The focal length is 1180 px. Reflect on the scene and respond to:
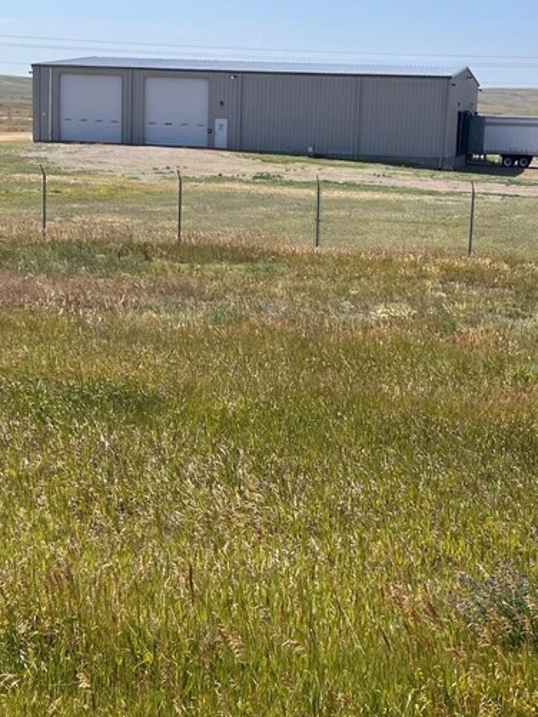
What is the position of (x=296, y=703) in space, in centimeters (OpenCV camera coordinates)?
(10, 127, 442)

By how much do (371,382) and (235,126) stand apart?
212ft

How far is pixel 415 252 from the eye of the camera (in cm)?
2539

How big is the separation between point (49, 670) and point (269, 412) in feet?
16.2

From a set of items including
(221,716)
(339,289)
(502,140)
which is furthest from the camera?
(502,140)

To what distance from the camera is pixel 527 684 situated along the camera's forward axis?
463 centimetres

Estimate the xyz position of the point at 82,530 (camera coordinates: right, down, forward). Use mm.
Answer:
(-1012, 929, 6476)

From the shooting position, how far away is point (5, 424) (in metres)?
8.81

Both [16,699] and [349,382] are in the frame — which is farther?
[349,382]

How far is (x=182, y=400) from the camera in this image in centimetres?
990

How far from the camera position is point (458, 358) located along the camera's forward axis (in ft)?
41.4

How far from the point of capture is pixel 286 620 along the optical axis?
5143 mm

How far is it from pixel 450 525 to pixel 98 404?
3.90 metres

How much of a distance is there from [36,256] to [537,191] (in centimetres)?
3878

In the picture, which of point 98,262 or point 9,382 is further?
point 98,262

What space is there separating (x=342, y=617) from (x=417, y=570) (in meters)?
0.88

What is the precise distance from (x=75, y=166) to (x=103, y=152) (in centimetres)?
972

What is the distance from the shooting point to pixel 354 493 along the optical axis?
292 inches

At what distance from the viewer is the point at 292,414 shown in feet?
31.1

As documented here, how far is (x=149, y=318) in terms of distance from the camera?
48.5 feet

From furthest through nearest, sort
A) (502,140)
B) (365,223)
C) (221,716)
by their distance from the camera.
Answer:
(502,140) → (365,223) → (221,716)

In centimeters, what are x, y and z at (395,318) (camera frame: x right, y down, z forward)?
(171, -54, 1595)
